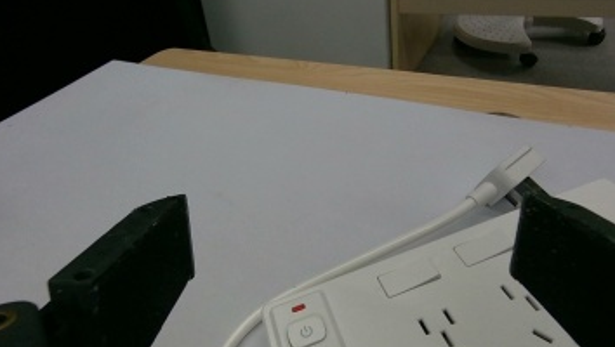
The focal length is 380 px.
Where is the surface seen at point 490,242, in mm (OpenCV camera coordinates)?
(97, 36, 195)

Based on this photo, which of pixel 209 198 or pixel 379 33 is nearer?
pixel 209 198

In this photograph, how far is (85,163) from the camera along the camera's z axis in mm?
376

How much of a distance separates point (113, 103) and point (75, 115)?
46 millimetres

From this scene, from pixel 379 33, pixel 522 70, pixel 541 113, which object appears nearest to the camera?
pixel 541 113

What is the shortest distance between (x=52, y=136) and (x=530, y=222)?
48.6 cm

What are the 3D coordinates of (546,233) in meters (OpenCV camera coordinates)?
(0.056, 0.014, 0.085)

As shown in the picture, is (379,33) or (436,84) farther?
(379,33)

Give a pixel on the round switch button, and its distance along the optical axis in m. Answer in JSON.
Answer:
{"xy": [304, 332], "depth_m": 0.175}

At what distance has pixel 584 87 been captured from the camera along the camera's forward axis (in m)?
1.332

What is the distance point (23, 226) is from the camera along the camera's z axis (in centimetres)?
31.7

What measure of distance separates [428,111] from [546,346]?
0.229 metres

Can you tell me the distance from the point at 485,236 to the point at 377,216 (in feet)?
0.247

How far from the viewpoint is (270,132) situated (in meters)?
0.359

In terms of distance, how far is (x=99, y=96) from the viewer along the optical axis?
49.4 centimetres

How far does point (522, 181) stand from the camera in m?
0.229

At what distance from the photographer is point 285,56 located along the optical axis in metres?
1.631

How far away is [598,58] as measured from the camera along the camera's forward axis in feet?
4.811
